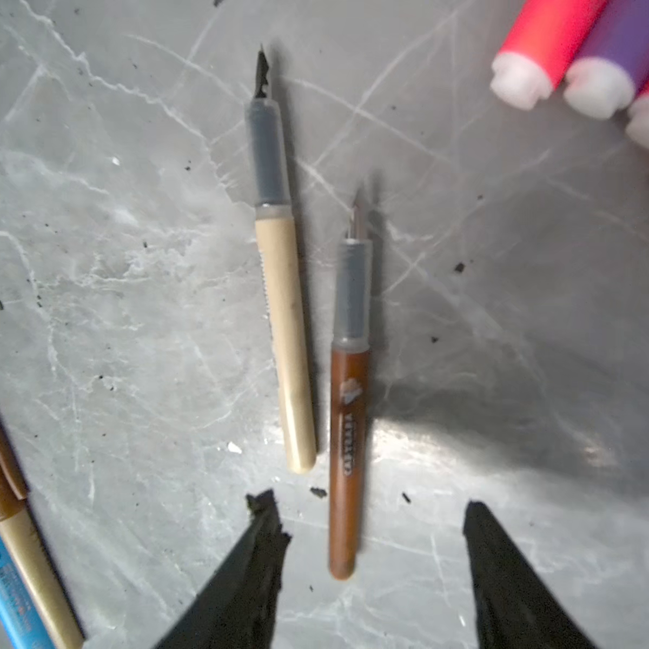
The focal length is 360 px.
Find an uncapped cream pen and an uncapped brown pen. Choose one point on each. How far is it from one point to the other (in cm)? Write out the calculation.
Uncapped cream pen: pixel (282, 337), depth ≈ 11.9 cm
Uncapped brown pen: pixel (347, 404), depth ≈ 11.3 cm
Gap in the image plane ≈ 2.9 cm
Depth gap = 11.9 - 11.3 = 0.6 cm
Straight-line distance = sqrt(gap in the image plane^2 + depth gap^2) = sqrt(2.9^2 + 0.6^2) = 3.0 cm
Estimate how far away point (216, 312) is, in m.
0.13
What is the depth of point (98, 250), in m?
0.14
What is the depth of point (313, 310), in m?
0.12
